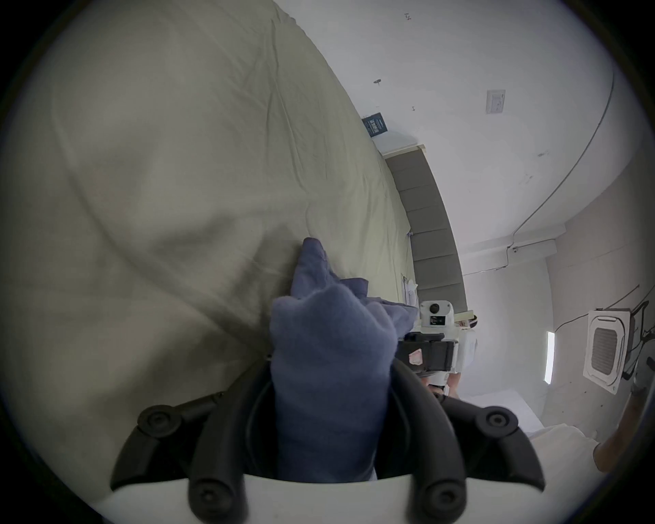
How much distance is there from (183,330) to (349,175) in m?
0.349

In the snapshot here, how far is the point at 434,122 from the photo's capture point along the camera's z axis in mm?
973

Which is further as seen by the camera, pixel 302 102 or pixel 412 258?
pixel 412 258

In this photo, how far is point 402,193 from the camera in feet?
3.770

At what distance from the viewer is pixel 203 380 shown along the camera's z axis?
70mm

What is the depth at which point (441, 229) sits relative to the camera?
1007mm

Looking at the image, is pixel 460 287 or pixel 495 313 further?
pixel 495 313

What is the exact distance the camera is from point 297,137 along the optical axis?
18.6 cm

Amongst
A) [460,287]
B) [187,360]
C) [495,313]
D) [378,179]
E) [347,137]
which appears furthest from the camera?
[495,313]

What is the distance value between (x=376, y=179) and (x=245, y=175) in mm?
581

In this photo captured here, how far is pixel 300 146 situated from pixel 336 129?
0.693 feet

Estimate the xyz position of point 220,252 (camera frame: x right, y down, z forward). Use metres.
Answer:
(-0.057, -0.006, 0.093)

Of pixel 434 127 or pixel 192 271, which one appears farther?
pixel 434 127

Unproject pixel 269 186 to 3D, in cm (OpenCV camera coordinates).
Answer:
(-4.4, -5.7, 13.5)

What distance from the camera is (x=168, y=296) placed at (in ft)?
0.214

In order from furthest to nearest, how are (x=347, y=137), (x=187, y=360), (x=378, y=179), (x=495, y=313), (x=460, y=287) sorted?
1. (x=495, y=313)
2. (x=460, y=287)
3. (x=378, y=179)
4. (x=347, y=137)
5. (x=187, y=360)

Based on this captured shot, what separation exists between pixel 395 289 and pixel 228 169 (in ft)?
1.767

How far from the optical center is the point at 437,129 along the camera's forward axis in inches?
40.39

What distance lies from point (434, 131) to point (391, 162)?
42.3 cm

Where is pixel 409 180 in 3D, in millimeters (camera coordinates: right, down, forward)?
(544, -547, 1140)

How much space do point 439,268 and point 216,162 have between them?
112.4cm

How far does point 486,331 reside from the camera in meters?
3.207

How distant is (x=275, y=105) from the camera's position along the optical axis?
0.496 ft
